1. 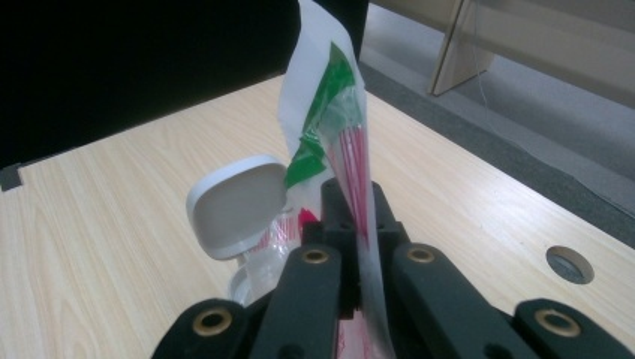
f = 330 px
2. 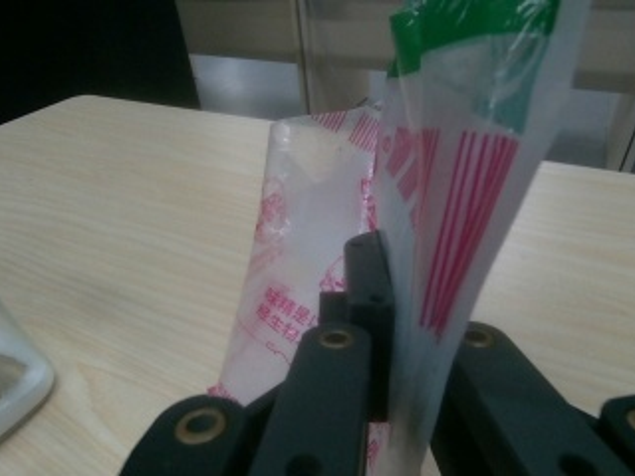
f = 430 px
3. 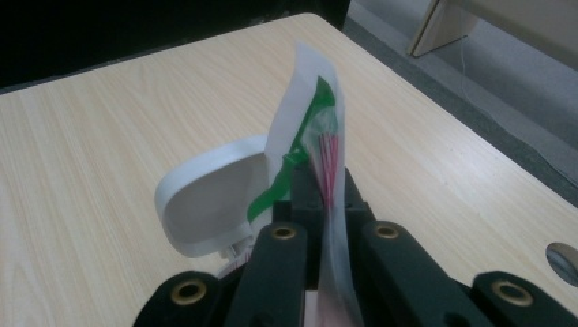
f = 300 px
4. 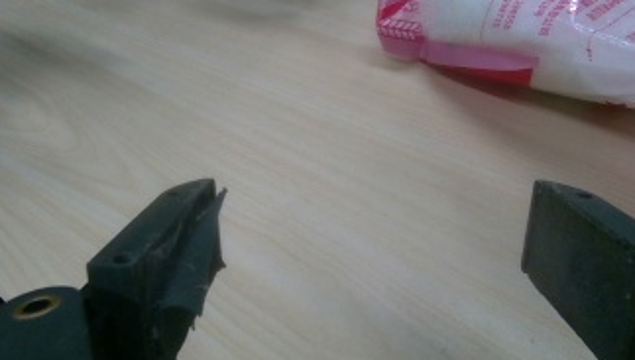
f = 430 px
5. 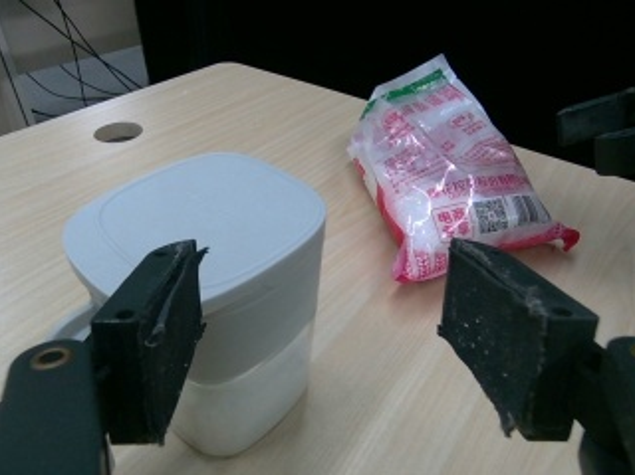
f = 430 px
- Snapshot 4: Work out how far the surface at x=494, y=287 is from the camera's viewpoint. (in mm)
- 137 millimeters.
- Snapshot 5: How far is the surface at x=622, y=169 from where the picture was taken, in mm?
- 238 millimeters.
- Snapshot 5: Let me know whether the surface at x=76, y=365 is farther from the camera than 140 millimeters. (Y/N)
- N.
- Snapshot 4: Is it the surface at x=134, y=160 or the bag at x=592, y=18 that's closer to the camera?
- The bag at x=592, y=18.
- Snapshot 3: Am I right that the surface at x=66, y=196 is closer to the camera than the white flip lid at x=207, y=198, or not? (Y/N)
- N.
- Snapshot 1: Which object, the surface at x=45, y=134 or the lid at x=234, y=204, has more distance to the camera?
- The surface at x=45, y=134.
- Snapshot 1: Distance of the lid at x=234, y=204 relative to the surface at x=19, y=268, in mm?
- 297 millimeters.
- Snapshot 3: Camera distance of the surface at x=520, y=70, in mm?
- 1688 millimeters.
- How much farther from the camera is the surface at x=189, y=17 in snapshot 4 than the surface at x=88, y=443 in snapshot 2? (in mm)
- 52 millimeters.
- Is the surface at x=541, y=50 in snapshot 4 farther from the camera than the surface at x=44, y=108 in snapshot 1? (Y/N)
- N.
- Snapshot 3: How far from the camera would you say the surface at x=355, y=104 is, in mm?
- 427 millimeters.
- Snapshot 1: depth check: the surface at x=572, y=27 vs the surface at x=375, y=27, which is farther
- The surface at x=375, y=27.
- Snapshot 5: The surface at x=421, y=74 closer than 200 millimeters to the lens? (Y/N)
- N.
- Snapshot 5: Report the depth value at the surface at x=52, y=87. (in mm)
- 1583 millimeters.
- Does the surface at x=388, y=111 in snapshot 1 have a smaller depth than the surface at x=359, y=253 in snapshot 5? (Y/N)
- N.
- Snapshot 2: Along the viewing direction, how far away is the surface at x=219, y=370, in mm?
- 245 millimeters.
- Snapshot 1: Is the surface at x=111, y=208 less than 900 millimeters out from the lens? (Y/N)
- Y.
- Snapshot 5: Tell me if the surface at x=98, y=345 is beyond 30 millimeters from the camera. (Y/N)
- Y.
